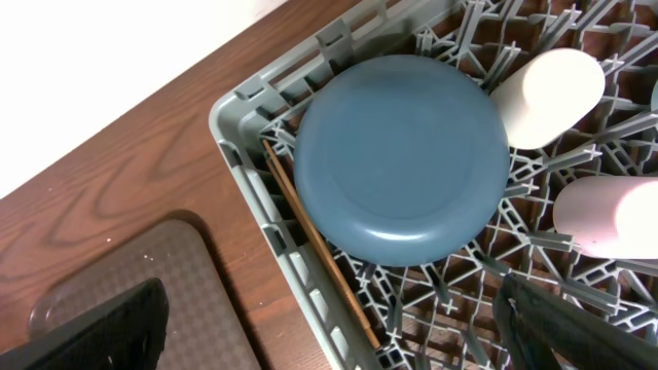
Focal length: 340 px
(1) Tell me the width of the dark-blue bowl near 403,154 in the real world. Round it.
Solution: Around 7 inches, I'd say.
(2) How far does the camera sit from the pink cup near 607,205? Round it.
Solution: Maybe 10 inches.
